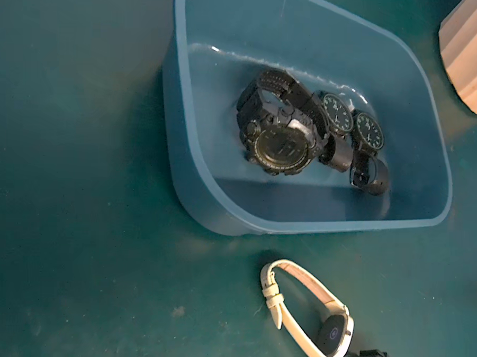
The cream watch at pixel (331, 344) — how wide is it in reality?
4.1 cm
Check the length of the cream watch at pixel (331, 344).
7.8 cm
